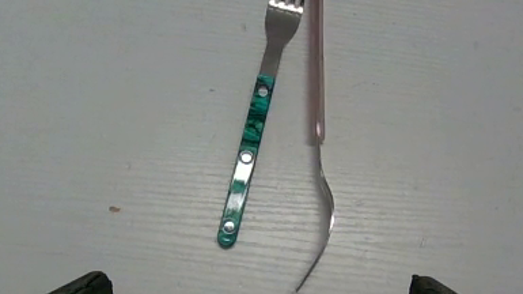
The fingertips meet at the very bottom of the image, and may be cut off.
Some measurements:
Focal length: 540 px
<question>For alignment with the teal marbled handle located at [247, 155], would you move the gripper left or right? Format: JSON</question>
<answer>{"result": "left"}</answer>
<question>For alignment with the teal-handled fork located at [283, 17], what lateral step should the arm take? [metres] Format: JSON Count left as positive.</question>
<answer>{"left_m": -0.007}</answer>
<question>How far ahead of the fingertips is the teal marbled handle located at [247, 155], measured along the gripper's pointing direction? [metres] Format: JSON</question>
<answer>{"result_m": 0.170}</answer>
